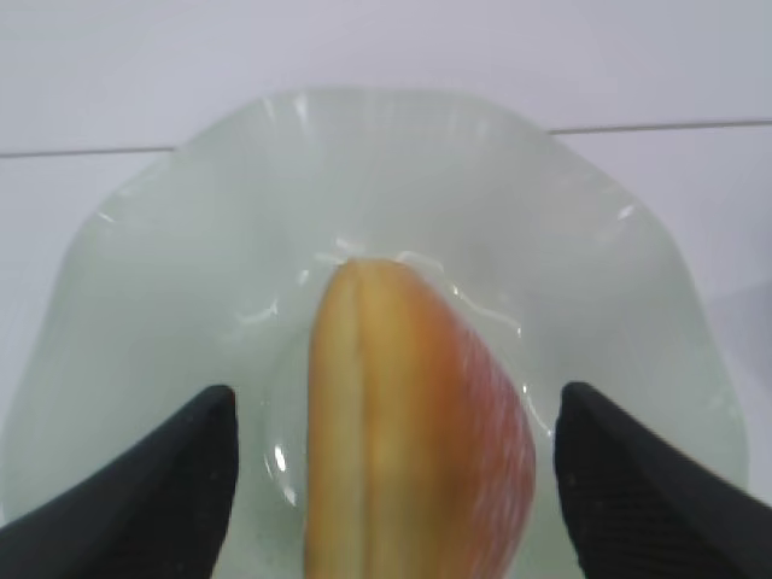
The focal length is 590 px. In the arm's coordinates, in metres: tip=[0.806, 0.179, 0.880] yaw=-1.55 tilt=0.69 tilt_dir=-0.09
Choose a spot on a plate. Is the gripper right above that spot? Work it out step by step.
Plate: at (191, 282)
Spot straight below the gripper: (366, 444)
Offset right in the picture ≈ -0.068 m
Offset up in the picture ≈ 0.056 m
Picture right, in the arm's axes = (cos(yaw), sin(yaw)) = (cos(-1.55), sin(-1.55)) = (0.021, -1.000)
Picture up, in the arm's axes = (-sin(yaw), cos(yaw)) = (1.000, 0.021)
Move = offset right × picture right + offset up × picture up = -0.068 × (0.021, -1.000) + 0.056 × (1.000, 0.021) = (0.055, 0.069) m
Target = tip + move = (0.806, 0.179) + (0.055, 0.069) = (0.861, 0.248) m
Distance to move = √(0.055² + 0.069²) = 0.088 m
Lined up (within 0.02 m)? 0.088 ≥ 0.02, so no
